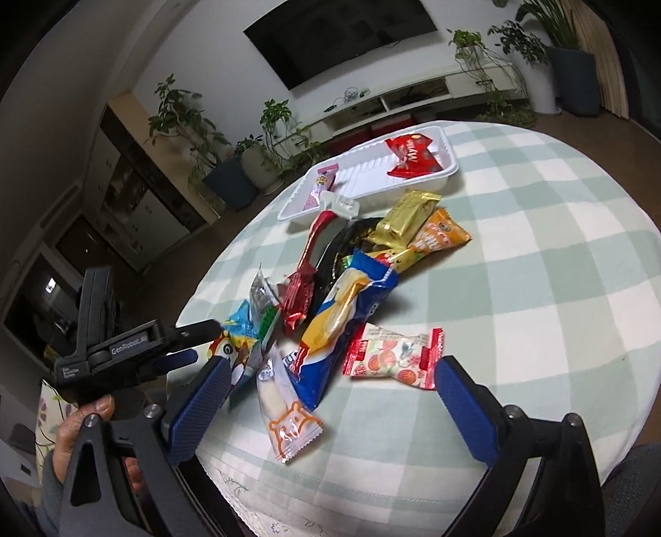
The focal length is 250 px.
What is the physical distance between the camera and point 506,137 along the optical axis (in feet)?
0.880

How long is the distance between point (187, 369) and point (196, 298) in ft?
0.684

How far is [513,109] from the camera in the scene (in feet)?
3.181

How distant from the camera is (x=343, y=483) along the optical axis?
127mm

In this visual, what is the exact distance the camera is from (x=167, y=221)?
2.877 meters

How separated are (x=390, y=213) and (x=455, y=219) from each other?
68 mm

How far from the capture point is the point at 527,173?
20.7 cm

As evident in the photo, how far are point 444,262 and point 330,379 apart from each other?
5.38 inches

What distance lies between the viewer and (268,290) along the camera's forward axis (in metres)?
0.243

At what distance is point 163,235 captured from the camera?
3.116m

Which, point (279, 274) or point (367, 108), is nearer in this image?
point (279, 274)

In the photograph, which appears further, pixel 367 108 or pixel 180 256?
pixel 180 256

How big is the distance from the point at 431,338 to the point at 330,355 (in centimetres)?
7.4

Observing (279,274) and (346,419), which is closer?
(346,419)

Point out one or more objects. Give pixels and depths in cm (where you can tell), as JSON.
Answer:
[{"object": "strawberry packet", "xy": [395, 357], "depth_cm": 16.1}, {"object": "tray", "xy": [448, 169], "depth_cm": 24.3}, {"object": "red packet", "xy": [413, 156], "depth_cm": 28.0}, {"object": "pink packet", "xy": [320, 185]}]

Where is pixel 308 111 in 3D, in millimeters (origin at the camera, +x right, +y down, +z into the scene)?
(-194, -1460, 1761)

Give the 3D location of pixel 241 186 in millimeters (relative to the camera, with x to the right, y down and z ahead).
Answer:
(-850, -935, 2171)

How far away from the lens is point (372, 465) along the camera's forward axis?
12.8cm
